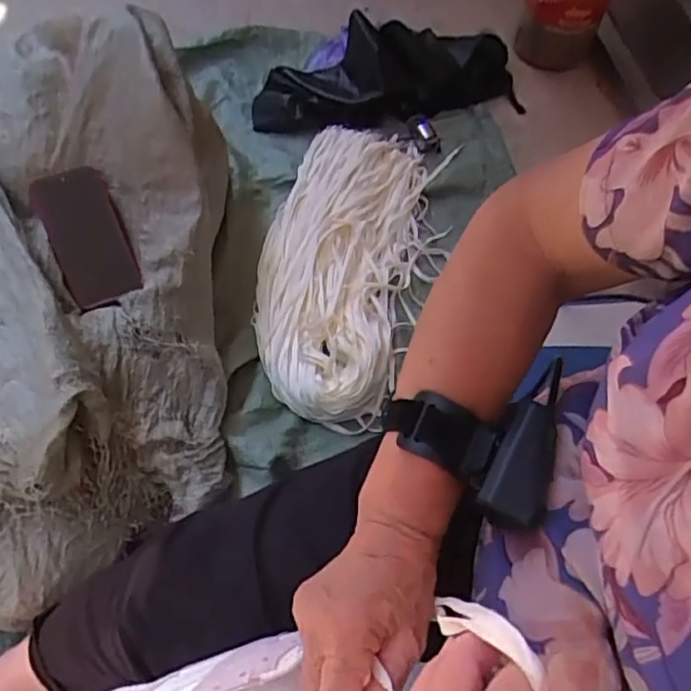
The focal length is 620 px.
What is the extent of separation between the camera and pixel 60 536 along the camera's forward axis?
2.133 feet

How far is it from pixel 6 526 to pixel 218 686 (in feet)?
1.228

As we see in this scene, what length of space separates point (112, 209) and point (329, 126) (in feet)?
1.620

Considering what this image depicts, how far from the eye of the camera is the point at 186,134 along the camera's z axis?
0.818 metres

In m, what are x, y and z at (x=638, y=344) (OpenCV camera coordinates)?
(0.127, -0.001, 0.267)

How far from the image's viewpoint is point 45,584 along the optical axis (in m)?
0.639

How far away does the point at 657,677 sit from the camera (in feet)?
0.823

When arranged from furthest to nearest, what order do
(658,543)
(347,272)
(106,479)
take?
(347,272) → (106,479) → (658,543)

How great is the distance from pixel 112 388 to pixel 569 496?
532mm

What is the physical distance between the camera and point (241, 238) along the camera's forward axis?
1.004 metres

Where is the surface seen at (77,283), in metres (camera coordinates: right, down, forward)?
(-0.323, -0.075, 0.748)

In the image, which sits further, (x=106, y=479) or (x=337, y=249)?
(x=337, y=249)

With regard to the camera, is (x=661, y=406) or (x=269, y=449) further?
(x=269, y=449)

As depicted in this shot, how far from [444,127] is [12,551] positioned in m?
0.960

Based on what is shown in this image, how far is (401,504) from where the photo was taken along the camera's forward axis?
1.130 ft

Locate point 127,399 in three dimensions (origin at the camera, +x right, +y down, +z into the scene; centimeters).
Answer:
(-25.3, 6.3, 72.0)

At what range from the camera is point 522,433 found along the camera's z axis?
0.350 m

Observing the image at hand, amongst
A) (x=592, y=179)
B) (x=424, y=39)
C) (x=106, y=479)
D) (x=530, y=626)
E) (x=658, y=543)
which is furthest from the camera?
(x=424, y=39)

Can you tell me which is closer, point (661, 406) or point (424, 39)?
point (661, 406)

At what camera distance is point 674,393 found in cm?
24.6

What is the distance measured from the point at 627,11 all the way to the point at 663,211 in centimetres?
92.8

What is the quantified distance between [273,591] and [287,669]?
5.5cm

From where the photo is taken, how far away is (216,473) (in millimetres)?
733
